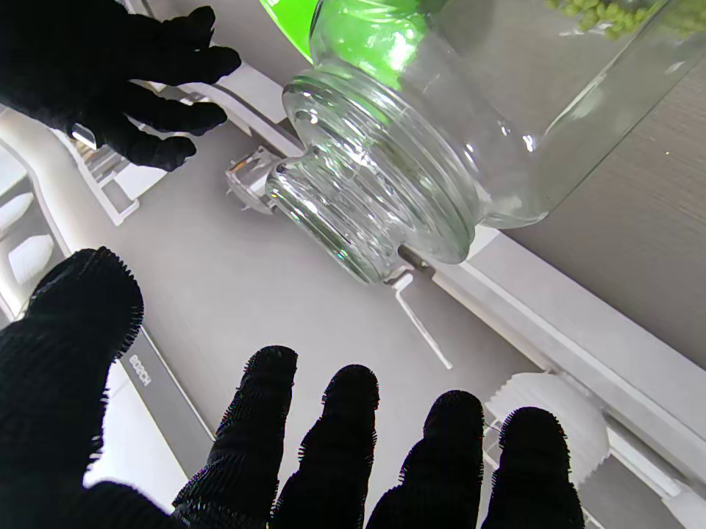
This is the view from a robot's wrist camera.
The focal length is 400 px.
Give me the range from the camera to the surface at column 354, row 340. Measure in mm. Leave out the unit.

491

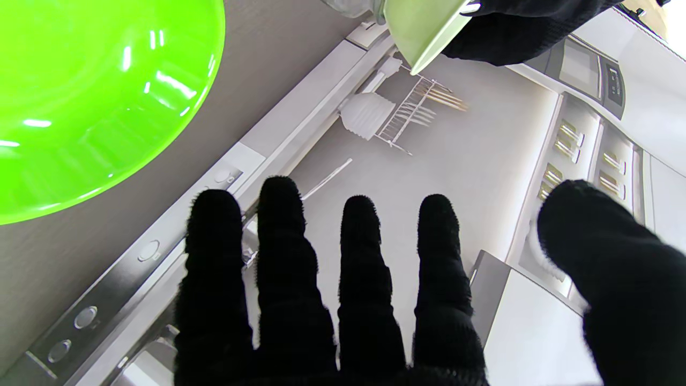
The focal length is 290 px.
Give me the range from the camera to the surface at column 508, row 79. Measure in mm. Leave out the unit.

666

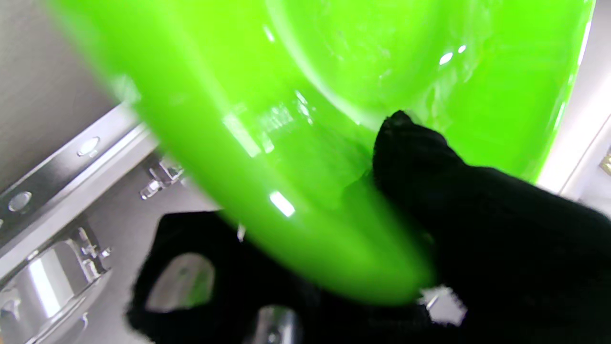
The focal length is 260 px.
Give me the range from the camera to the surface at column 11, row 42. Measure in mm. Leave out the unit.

220

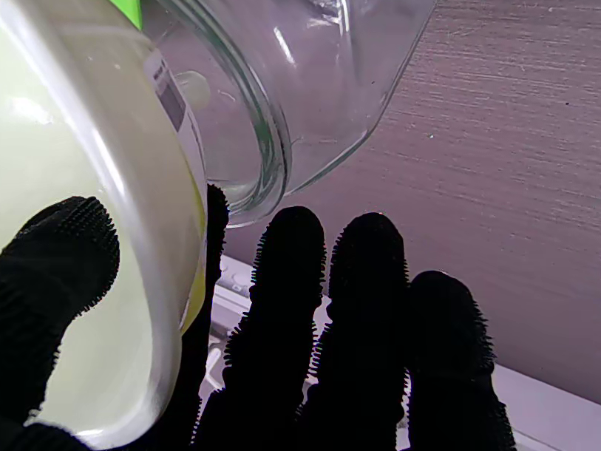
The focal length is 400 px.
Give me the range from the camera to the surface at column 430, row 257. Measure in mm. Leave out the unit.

347

